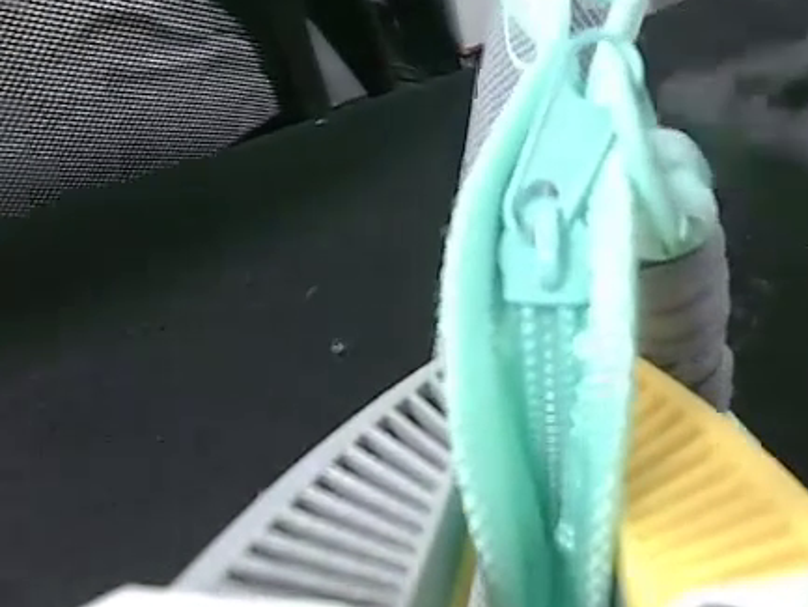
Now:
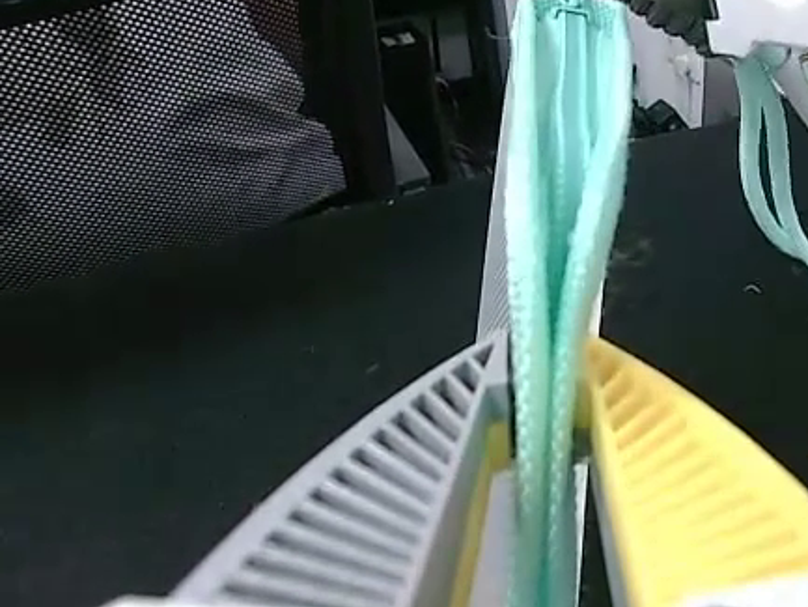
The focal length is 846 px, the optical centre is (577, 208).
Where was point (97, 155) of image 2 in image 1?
out of view
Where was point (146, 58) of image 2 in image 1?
out of view
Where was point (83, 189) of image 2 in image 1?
out of view
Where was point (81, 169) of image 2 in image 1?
out of view
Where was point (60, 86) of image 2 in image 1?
out of view
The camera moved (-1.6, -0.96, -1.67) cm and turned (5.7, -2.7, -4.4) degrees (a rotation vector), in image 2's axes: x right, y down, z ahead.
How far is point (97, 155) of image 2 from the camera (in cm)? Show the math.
Same point in image 1: out of view, so can't triangulate
Estimated depth ≈ 59.6 cm
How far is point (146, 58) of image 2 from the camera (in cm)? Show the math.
Same point in image 1: out of view, so can't triangulate
Estimated depth ≈ 57.5 cm
